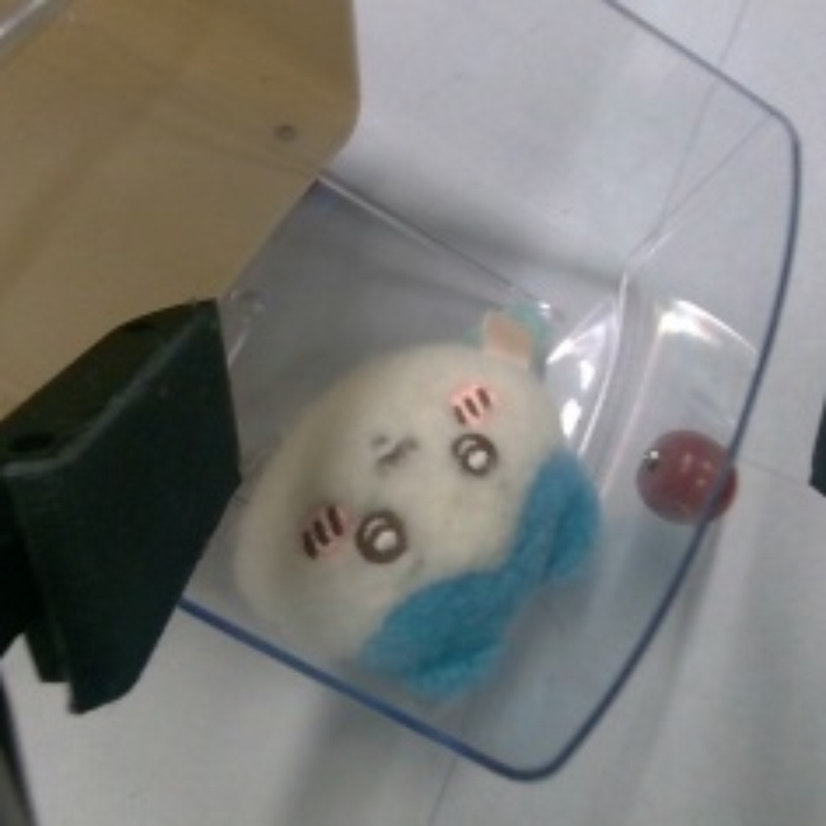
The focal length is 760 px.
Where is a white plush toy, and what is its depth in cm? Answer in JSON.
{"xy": [407, 509], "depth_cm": 12.4}
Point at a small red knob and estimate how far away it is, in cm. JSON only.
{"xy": [684, 474], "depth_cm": 13.5}
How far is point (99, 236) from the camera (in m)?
0.17
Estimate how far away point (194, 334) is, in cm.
9.0
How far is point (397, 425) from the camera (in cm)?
12.9
